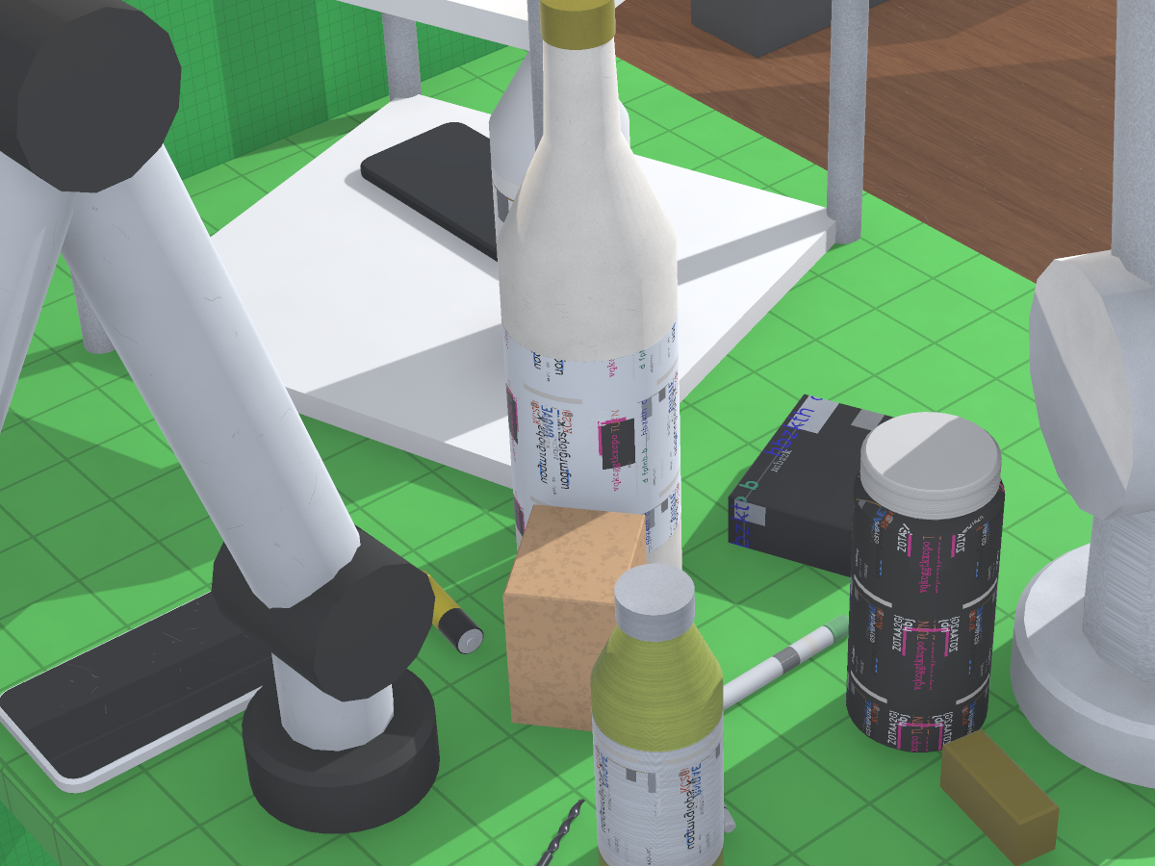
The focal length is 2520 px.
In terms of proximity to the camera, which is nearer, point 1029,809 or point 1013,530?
point 1029,809

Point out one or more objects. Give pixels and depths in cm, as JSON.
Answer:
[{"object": "bottle", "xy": [591, 302], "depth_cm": 103.9}, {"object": "block", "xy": [999, 797], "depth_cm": 101.6}]

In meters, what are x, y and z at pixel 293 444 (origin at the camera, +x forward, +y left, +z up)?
(0.939, 0.106, -0.004)

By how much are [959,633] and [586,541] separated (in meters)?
0.16

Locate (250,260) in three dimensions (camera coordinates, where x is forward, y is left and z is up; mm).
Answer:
(1384, 179, 95)

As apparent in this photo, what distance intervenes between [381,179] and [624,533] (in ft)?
1.37

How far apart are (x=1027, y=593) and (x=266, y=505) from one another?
35.5 centimetres

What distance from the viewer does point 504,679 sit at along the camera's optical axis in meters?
1.12

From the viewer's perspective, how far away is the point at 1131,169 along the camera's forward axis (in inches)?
37.25

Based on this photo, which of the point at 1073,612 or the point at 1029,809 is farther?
the point at 1073,612

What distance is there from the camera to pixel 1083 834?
1.03m

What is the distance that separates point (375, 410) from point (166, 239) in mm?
420

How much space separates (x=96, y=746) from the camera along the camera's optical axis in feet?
3.56

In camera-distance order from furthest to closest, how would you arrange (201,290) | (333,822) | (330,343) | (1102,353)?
(330,343) → (333,822) → (1102,353) → (201,290)

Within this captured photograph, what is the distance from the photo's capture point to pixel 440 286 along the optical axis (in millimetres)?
1356

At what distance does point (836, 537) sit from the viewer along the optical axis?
3.803ft

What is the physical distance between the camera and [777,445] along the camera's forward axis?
120.6 cm

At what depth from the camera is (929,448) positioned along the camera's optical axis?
1011 mm
